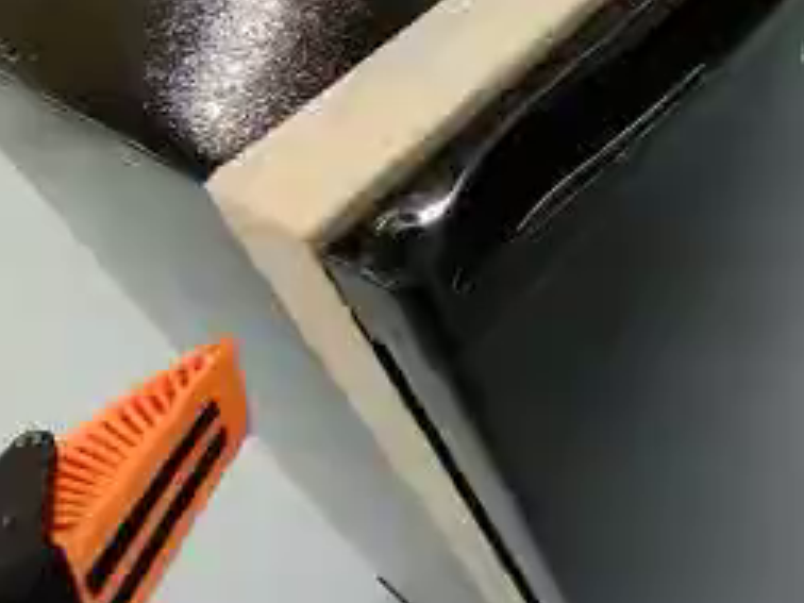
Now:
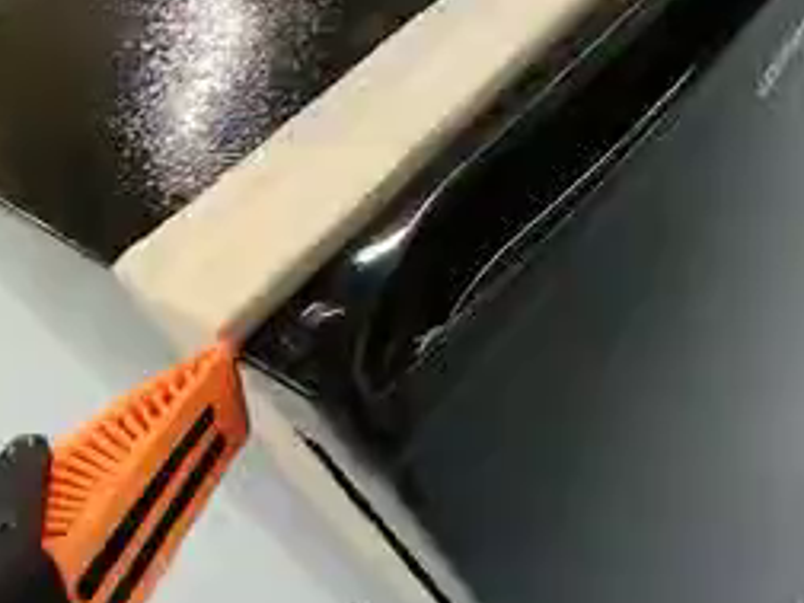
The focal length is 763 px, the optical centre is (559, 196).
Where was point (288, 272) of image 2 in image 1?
[368, 189]
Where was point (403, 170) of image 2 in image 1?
[472, 105]
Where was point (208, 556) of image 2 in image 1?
[238, 511]
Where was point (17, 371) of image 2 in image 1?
[58, 328]
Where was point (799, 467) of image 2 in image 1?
out of view
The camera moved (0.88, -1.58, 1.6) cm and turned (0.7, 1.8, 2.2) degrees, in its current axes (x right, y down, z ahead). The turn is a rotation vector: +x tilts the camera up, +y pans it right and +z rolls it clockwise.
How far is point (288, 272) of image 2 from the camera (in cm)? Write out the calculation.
In image 1: (368, 189)
Lens distortion: small
With the camera's turn undone = (368, 189) rotated by (-0.7, -1.8, -2.2) degrees = (342, 206)
Parallax in y = 206 - 272 = -66 px
Pixels from centre = 206 - 196 = 10 px
Depth = (focal length * move down - pixels from centre * move ahead) / parallax = (763 * (-1.58) - 10 * 1.6) / (-66) = (-1205.54 - 16) / (-66) = -1221.54 / (-66) = 18.5 cm
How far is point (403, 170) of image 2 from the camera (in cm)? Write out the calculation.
In image 1: (472, 105)
Lens distortion: small
With the camera's turn undone = (472, 105) rotated by (-0.7, -1.8, -2.2) degrees = (444, 118)
Parallax in y = 118 - 170 = -52 px
Pixels from centre = 118 - 196 = -78 px
Depth = (focal length * move down - pixels from centre * move ahead) / parallax = (763 * (-1.58) - (-78) * 1.6) / (-52) = (-1205.54 - (-124.8)) / (-52) = -1080.74 / (-52) = 20.8 cm
